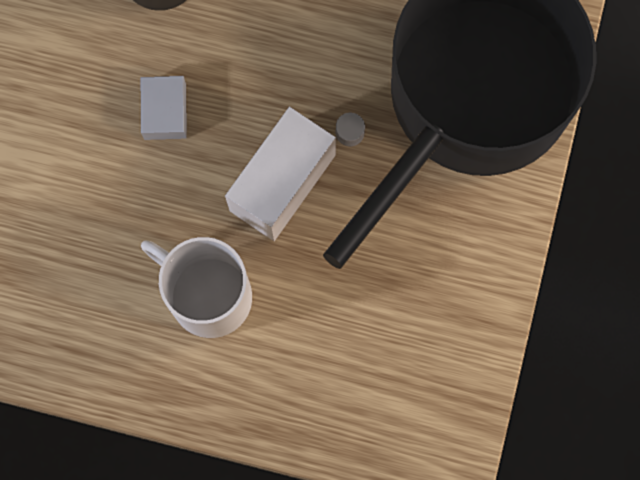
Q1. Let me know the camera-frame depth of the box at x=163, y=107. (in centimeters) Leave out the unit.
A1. 152

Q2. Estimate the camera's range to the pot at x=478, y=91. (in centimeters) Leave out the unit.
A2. 154

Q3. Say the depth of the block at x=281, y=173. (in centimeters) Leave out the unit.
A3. 146

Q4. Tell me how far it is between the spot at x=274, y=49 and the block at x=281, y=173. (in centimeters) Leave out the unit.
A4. 17

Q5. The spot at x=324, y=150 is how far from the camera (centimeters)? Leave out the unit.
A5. 146

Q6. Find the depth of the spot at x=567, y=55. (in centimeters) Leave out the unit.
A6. 154

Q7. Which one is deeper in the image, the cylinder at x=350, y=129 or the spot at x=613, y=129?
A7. spot at x=613, y=129

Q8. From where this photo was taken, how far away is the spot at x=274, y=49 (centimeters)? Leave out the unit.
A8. 156

